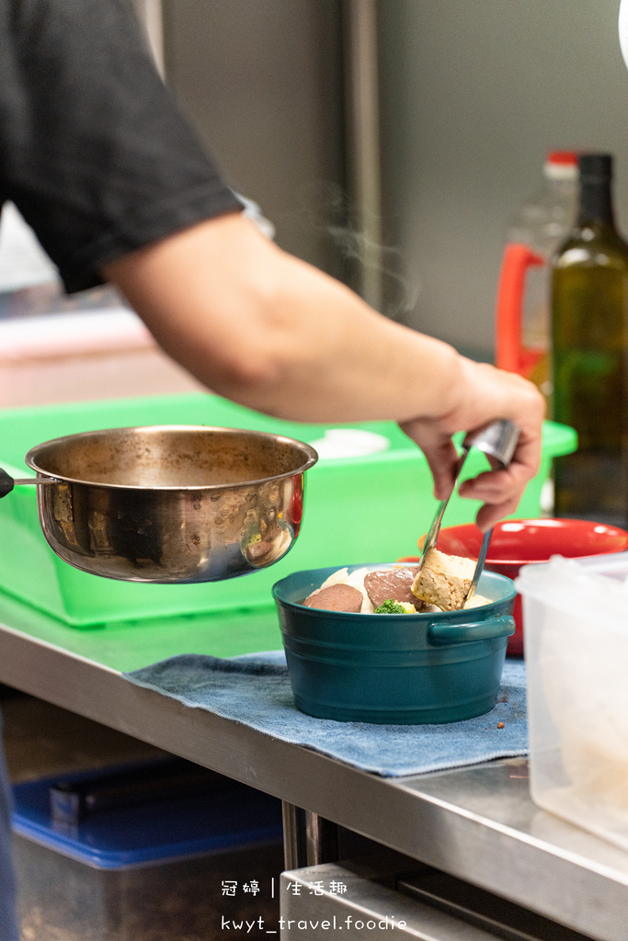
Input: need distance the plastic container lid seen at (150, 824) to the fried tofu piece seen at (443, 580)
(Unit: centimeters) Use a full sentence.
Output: Measured in 3D, the distance from the plastic container lid seen at (150, 824) to the fried tofu piece seen at (443, 580) is 52.7 cm.
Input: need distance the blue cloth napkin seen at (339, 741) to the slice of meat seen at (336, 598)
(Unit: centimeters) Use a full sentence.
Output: Measured in 3D, the distance from the blue cloth napkin seen at (339, 741) to the slice of meat seen at (336, 598) is 11.1 cm.
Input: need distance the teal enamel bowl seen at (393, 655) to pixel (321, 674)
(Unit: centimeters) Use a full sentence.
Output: Measured in 3D, the distance from the teal enamel bowl seen at (393, 655) to pixel (321, 674) is 6.6 cm.
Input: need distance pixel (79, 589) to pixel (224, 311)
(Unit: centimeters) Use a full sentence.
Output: Measured in 3D, the distance from pixel (79, 589) to pixel (224, 311) is 70.3 cm.
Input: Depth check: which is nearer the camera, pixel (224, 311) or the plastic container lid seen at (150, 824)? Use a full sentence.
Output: Comparing pixel (224, 311) and the plastic container lid seen at (150, 824), the smaller distance from the camera belongs to pixel (224, 311).
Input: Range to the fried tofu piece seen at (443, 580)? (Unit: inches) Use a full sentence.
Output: The fried tofu piece seen at (443, 580) lies at roughly 55.5 in from the camera.
